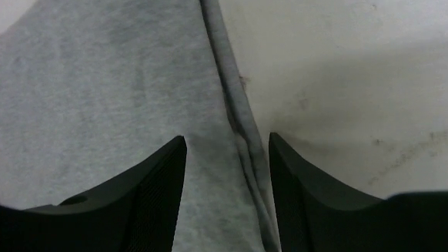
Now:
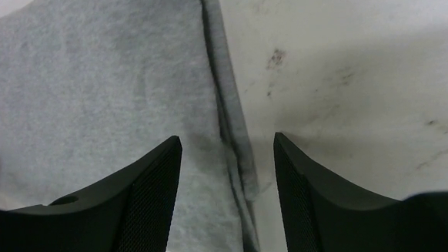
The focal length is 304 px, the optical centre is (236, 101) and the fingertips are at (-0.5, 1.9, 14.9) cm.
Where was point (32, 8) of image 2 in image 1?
[24, 19]
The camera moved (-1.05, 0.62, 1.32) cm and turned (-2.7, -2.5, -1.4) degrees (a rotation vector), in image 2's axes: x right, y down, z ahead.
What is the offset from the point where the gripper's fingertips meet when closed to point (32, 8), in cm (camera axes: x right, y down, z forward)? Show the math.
In image 1: (24, 19)
Lens distortion: too large to triangulate
Estimated depth ≈ 24.0 cm
Right of the camera ≈ -16.4 cm
Down from the camera ≈ -7.5 cm
Offset = (right, down, depth) - fingertips = (-16.4, -7.5, 24.0) - (-0.5, 1.9, 14.9) = (-15.9, -9.4, 9.1) cm
Between the fingers? no
